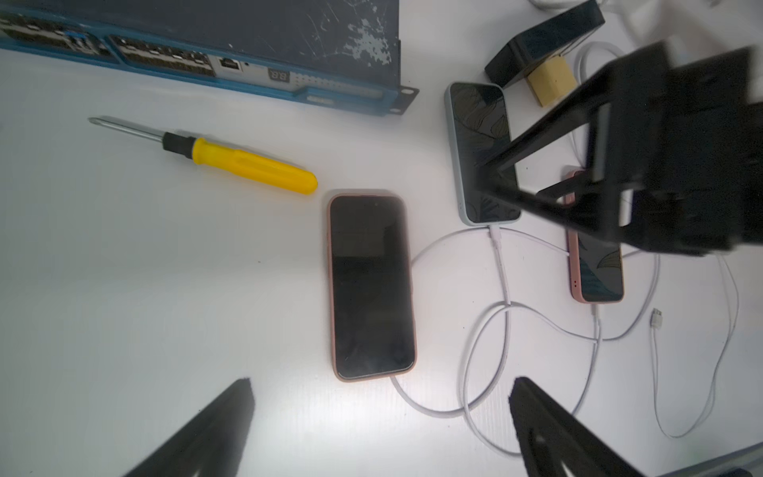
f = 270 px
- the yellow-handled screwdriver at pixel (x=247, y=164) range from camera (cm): 21
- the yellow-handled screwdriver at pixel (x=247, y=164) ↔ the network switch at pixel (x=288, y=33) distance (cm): 10
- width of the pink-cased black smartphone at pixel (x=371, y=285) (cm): 8
